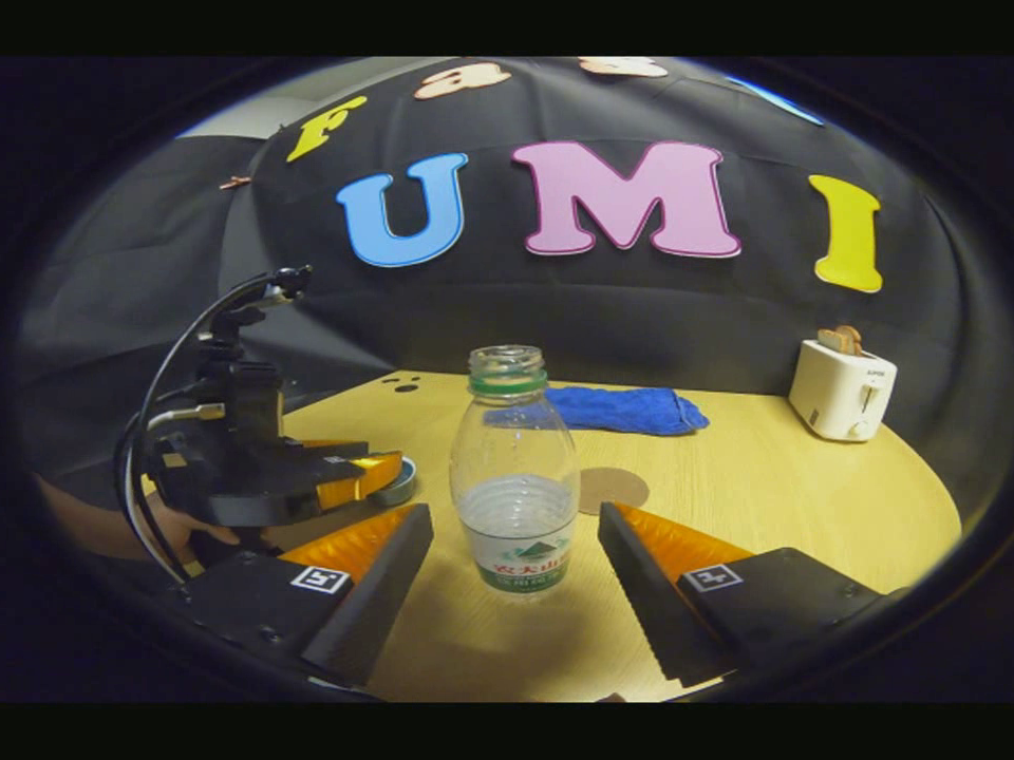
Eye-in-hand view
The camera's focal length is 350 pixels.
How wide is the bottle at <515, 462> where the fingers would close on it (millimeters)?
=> roughly 68 mm
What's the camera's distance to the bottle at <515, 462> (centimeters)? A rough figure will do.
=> roughly 17 cm
